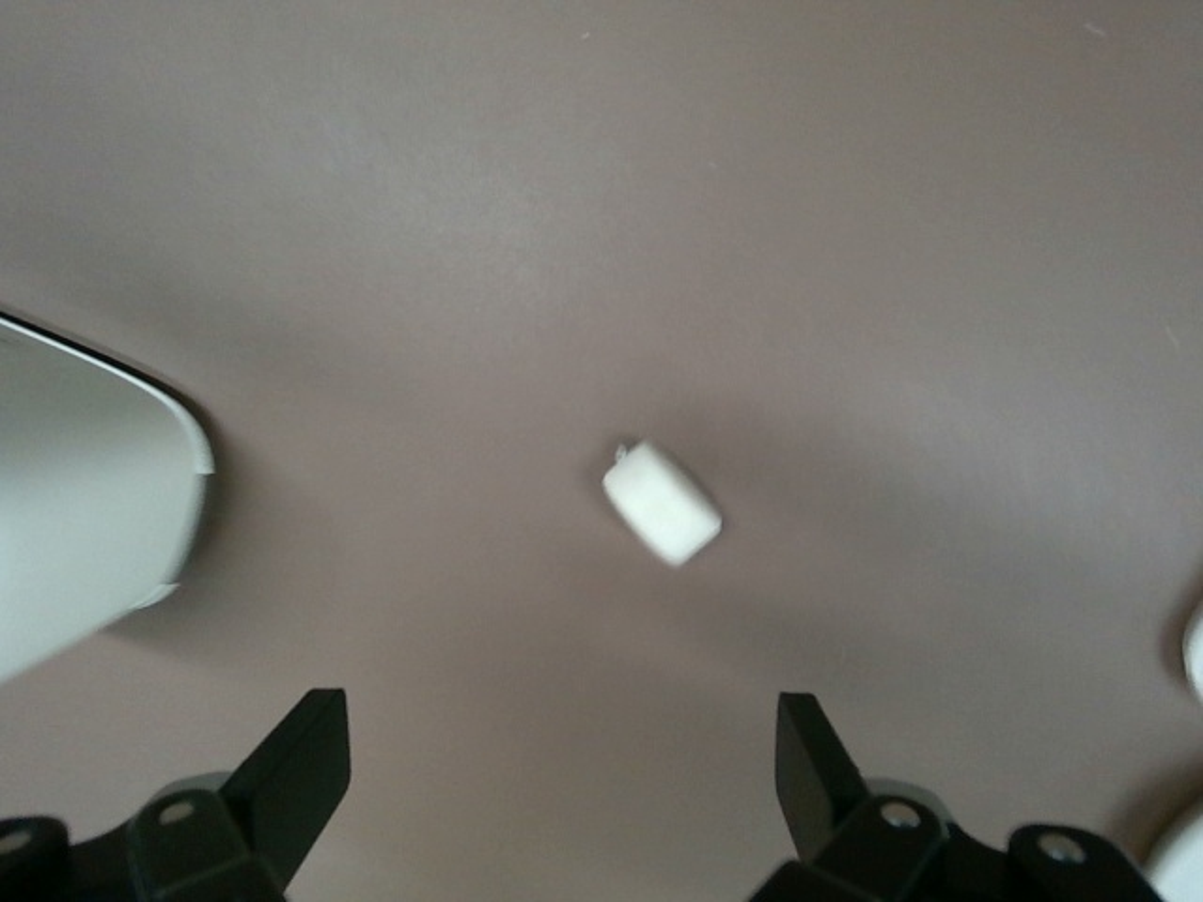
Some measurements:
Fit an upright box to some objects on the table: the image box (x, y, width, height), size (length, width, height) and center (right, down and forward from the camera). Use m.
small white object: [603, 442, 119, 124]; [0.062, 0.038, 0.031]; [0.031, 0.025, 0.388] m

